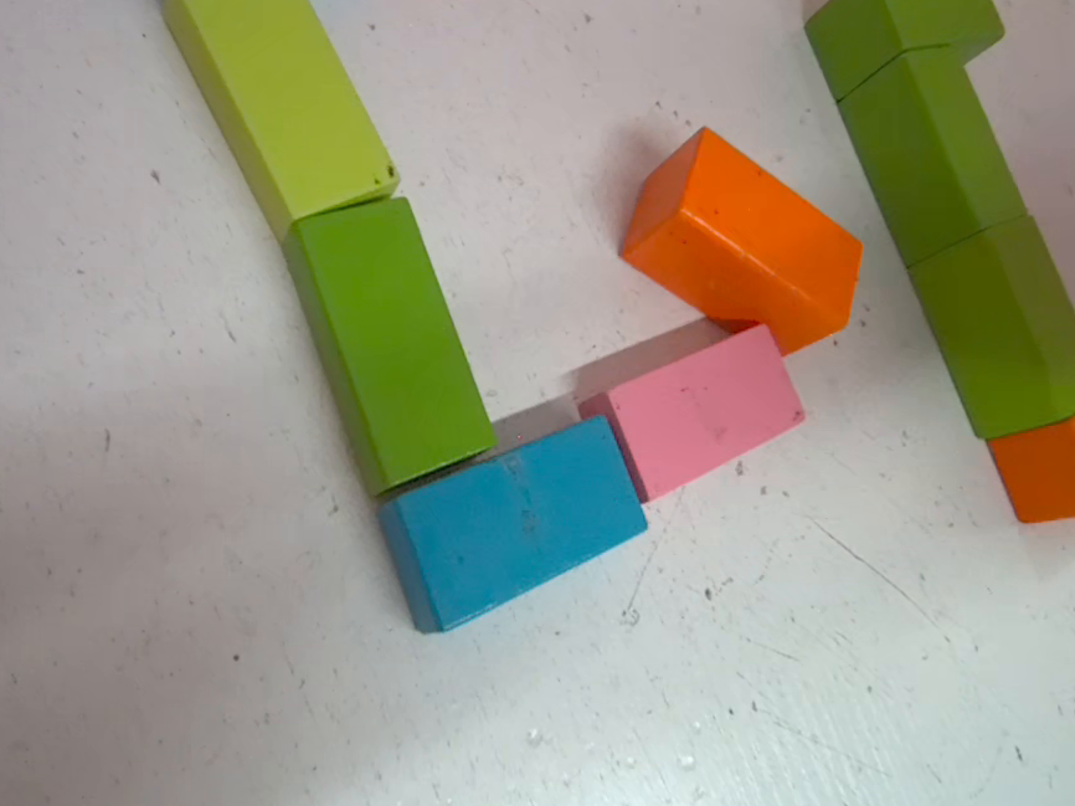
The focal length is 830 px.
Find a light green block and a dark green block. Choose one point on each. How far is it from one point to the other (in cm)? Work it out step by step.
Light green block: pixel (296, 123), depth: about 19.3 cm
Dark green block: pixel (361, 268), depth: about 19.0 cm
Offset in the image plane: about 3.5 cm
Depth offset = 19.3 - 19.0 = 0.3 cm
Total distance = sqrt(offset in the image plane^2 + depth offset^2) = sqrt(3.5^2 + 0.3^2) = 3.5 cm
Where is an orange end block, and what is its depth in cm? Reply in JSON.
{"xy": [734, 242], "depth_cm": 22.1}
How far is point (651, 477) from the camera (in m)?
0.21
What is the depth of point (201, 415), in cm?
18.2
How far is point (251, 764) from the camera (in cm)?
16.9
